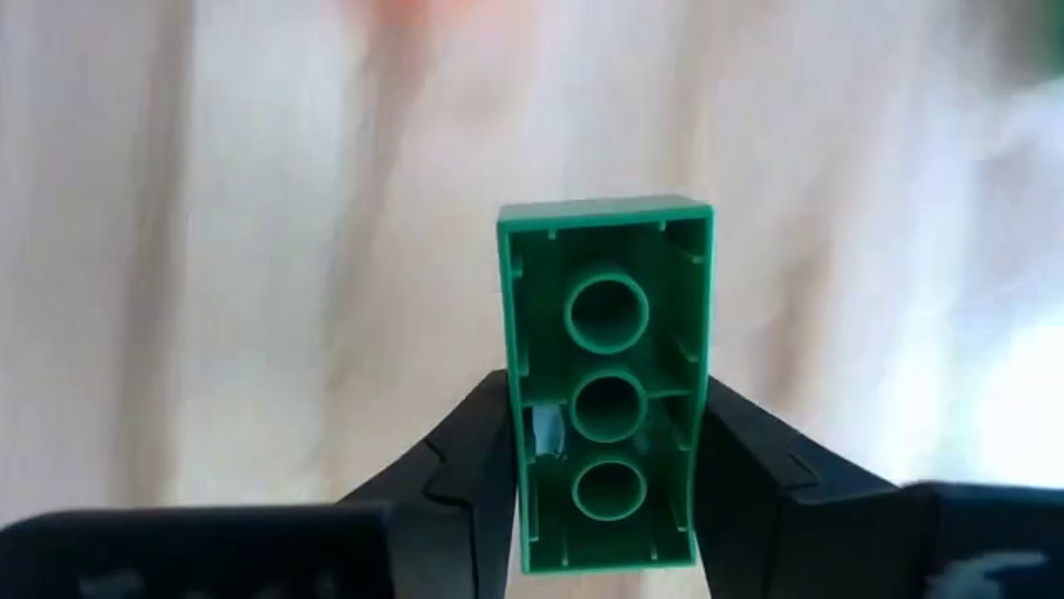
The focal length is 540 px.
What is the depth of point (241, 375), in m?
0.141
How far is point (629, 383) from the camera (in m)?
0.087
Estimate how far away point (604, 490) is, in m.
0.089
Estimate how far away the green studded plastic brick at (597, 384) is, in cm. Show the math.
Real size ≈ 2.9 cm
Endpoints: (511, 390), (706, 378)
Apparent size = √((706 − 511)² + (390 − 378)²) = 195 px
Depth = focal length × real size ÷ apparent size = 540 × 2.9 ÷ 195 = 8.0 cm
